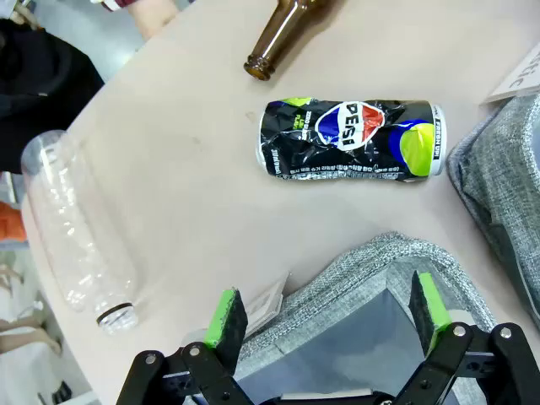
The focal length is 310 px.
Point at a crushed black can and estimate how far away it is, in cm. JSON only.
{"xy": [312, 139], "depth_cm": 20.2}
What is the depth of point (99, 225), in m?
0.308
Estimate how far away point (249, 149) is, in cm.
26.6
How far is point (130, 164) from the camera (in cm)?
30.3
